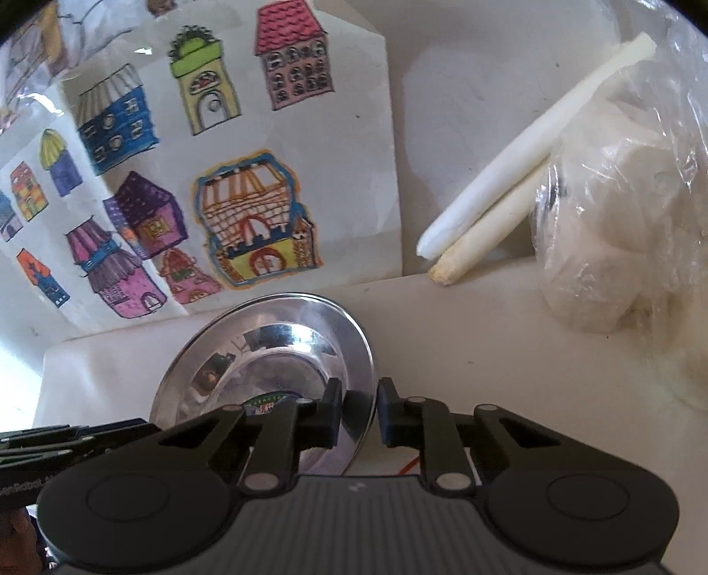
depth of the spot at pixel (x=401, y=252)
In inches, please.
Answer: About 9 in.
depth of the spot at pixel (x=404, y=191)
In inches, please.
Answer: About 8 in.
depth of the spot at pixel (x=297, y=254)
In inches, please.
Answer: About 9 in.
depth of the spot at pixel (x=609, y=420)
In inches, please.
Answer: About 6 in.
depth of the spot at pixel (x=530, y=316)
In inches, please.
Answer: About 8 in.
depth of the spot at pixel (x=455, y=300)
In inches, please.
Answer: About 9 in.
